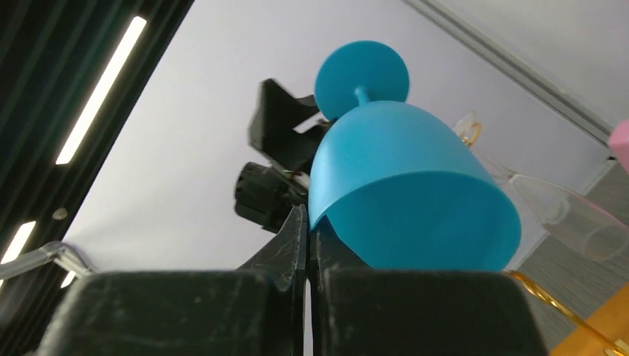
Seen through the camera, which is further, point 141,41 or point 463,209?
point 141,41

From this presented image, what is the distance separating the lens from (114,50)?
6.927 ft

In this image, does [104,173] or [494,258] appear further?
[104,173]

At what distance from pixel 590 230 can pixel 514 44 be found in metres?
0.421

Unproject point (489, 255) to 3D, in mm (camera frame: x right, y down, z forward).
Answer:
(71, 31, 131)

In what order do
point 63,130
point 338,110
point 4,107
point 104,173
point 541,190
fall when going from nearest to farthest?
point 338,110 < point 541,190 < point 104,173 < point 4,107 < point 63,130

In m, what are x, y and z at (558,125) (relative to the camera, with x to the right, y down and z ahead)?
(0.527, -0.116, 0.690)

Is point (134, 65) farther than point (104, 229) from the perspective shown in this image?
Yes

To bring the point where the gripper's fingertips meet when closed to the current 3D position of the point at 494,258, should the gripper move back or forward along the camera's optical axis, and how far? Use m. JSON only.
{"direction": "back", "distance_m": 0.021}

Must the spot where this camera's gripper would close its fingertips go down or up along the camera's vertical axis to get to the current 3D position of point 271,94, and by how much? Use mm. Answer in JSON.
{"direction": "up", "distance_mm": 90}

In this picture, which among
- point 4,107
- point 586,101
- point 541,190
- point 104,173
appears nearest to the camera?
point 541,190

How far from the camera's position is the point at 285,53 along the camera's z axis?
73.0cm

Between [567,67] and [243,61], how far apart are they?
650mm

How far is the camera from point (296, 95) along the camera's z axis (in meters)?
0.743

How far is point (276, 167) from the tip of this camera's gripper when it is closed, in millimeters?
179

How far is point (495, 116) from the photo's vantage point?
2.299 ft

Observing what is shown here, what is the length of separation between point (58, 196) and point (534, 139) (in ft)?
9.988

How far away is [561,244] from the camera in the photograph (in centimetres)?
59.8

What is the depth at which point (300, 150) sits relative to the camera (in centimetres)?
32.6

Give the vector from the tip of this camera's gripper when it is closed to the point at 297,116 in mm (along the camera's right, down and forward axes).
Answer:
(-16, -81, 177)

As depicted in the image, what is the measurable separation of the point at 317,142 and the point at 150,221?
2.233 feet

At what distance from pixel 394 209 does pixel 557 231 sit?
32.8 centimetres

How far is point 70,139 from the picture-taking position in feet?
7.368

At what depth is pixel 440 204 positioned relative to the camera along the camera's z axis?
148mm

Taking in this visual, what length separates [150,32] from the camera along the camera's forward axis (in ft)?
7.362

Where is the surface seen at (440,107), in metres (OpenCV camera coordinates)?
(0.277, -0.160, 0.710)

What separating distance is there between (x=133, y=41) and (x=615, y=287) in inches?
104.51
